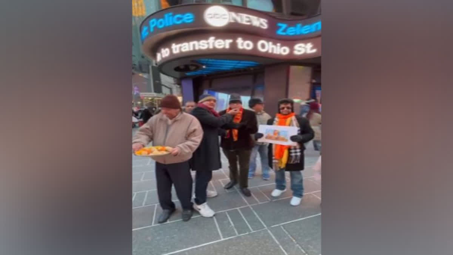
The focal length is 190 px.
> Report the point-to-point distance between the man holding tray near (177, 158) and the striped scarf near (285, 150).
They're about 1.71 m apart.
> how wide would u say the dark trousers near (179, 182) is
Best guess: 0.49 m.
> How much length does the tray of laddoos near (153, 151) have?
Looks like 0.45 m.
